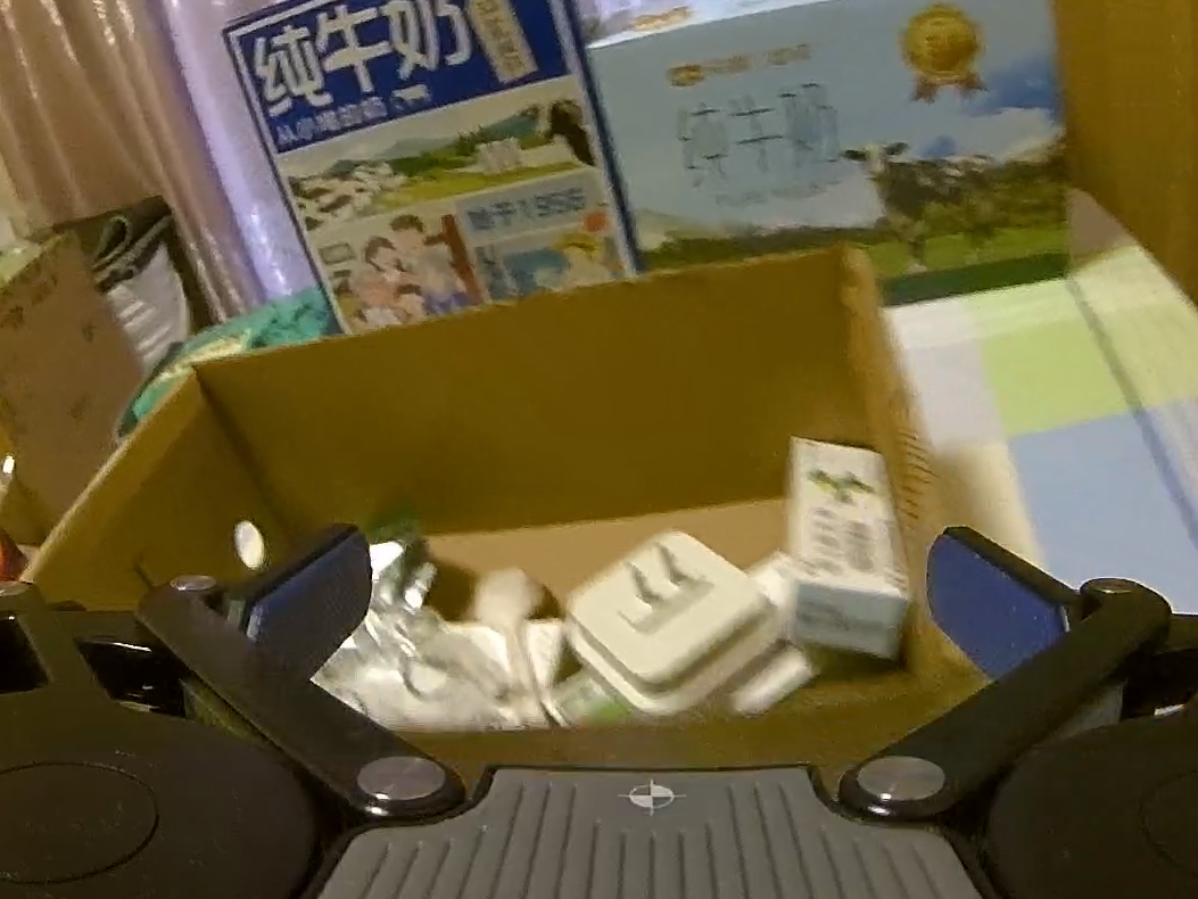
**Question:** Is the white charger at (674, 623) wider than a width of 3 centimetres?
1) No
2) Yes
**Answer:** 2

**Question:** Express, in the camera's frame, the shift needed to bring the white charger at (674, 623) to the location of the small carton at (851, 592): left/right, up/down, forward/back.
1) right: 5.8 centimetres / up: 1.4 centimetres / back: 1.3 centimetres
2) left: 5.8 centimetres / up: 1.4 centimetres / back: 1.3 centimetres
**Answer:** 1

